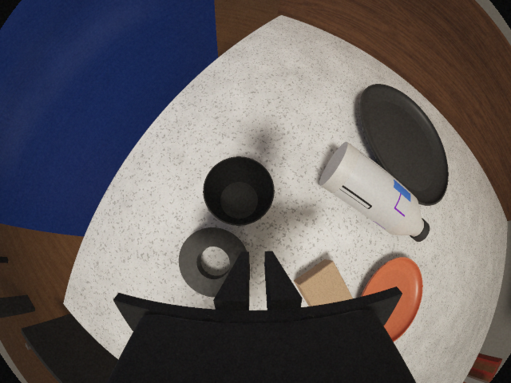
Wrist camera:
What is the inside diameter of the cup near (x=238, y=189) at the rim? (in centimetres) 5.8 cm
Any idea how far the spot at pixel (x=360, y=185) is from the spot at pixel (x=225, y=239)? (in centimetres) 14.0 cm
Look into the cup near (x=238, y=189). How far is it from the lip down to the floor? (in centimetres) 4.2 cm
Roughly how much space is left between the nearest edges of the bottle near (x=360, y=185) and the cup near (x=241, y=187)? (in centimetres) 5.7 cm
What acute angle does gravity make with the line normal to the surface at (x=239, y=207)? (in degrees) 0 degrees
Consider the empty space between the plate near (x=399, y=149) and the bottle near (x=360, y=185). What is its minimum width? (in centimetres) 0.6 cm
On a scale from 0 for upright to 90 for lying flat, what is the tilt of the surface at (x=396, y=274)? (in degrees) 89 degrees
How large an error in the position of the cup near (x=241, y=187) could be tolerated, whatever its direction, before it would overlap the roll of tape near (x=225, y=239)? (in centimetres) 0.9 cm
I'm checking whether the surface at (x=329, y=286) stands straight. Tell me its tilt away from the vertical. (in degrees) 90 degrees
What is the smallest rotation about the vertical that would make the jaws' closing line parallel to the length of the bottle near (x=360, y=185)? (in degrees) 33 degrees
